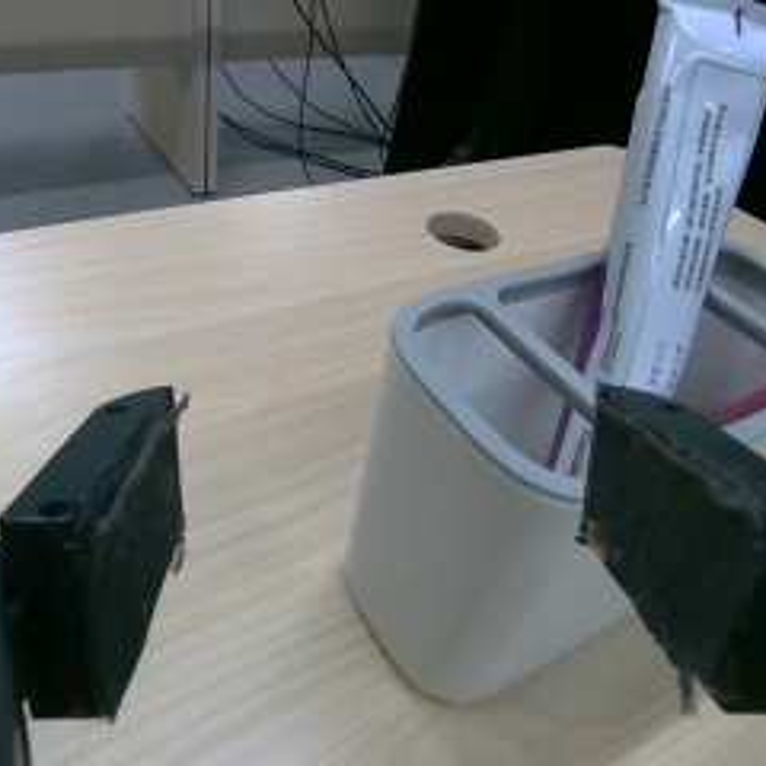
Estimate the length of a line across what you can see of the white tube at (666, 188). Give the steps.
True span ≈ 3.3 cm
Edge pixels: (623, 174), (728, 210)
Span in pixels = sqrt((728 - 623)^2 + (210 - 174)^2) = 111 px
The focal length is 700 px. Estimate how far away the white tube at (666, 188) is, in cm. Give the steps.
Depth = focal length * true span / span in pixels = 700 * 3.3 / 111 = 20.8 cm
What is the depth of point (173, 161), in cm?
181.3
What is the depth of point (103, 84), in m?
2.18
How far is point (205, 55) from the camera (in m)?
1.51
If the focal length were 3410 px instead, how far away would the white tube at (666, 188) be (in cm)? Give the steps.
Depth = focal length * true span / span in pixels = 3410 * 3.3 / 111 = 101.4 cm
